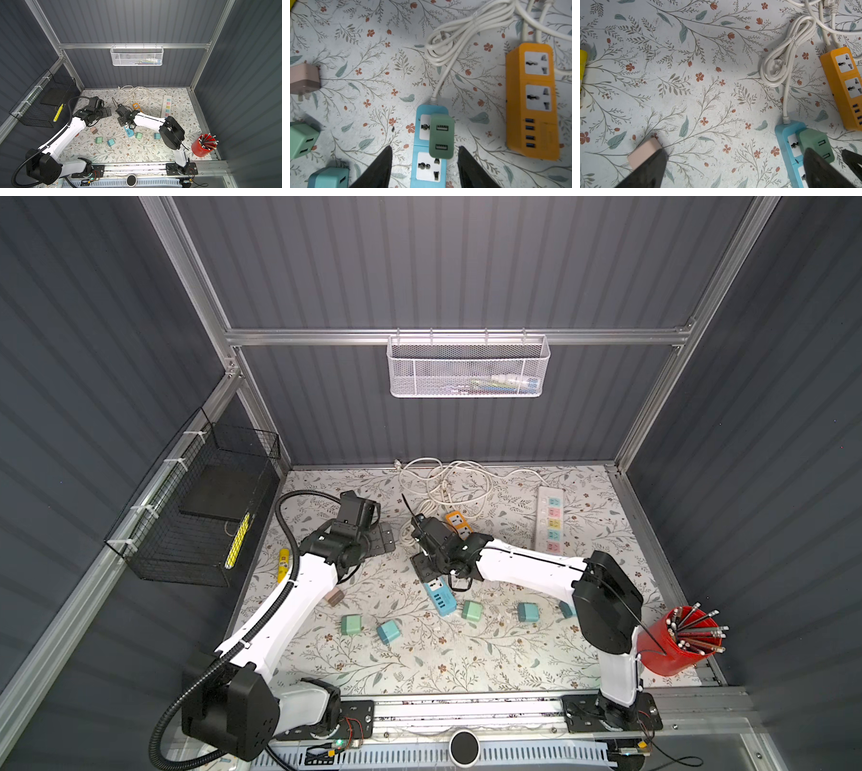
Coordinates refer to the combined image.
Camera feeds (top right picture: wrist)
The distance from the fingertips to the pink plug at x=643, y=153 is 7.6 in.
